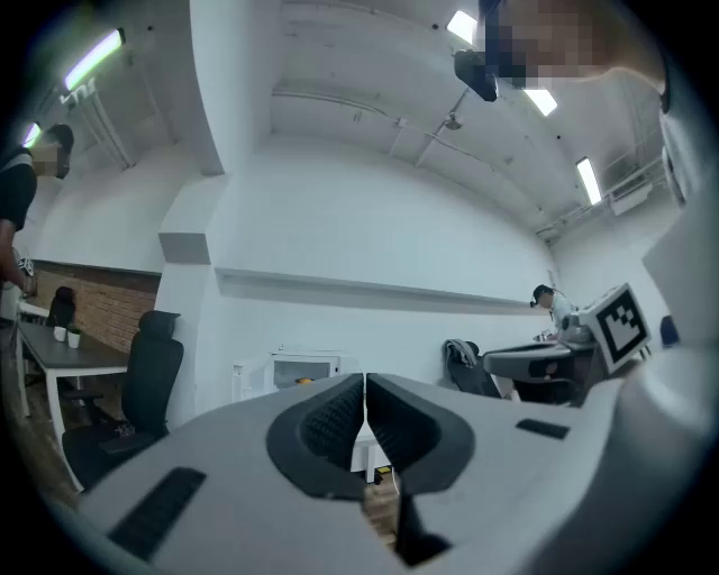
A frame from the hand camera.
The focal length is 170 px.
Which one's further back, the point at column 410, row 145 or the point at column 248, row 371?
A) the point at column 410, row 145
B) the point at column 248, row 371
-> A)
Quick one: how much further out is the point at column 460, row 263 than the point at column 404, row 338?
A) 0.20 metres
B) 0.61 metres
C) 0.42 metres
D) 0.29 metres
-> A)
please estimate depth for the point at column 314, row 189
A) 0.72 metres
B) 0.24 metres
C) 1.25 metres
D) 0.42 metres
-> C)
